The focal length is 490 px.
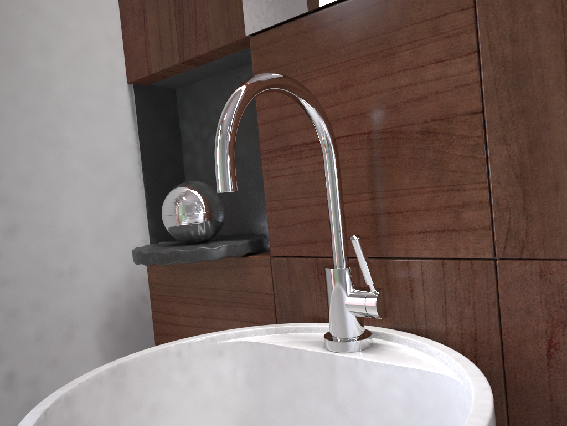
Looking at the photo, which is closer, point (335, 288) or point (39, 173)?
point (335, 288)

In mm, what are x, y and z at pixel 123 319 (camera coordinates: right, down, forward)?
(-286, 190, 879)

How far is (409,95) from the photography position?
557 millimetres

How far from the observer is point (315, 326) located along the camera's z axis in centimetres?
64

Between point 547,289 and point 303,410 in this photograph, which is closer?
point 547,289

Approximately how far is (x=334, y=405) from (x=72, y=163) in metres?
0.57

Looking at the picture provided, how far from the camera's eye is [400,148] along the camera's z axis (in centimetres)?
57

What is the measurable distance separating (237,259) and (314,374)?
243 mm

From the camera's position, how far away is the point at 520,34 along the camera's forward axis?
478 mm

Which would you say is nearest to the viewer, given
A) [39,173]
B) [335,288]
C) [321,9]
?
[335,288]

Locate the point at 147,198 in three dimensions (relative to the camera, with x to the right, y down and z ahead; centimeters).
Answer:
(-26, -3, 93)

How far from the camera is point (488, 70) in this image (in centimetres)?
50

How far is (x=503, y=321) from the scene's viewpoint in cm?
51

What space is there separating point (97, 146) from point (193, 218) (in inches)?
9.7

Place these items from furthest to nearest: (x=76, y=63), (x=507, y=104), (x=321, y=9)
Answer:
(x=76, y=63)
(x=321, y=9)
(x=507, y=104)

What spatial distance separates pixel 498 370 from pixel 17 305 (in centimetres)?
67

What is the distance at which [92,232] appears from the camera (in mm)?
842

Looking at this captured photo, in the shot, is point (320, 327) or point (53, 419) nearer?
point (53, 419)

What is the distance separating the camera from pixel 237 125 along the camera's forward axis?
45 centimetres

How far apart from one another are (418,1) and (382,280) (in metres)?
0.32

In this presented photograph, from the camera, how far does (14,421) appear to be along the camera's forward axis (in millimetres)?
734

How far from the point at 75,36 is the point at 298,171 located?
0.48 meters

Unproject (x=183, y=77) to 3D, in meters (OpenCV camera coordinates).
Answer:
(-0.19, -0.25, 0.91)
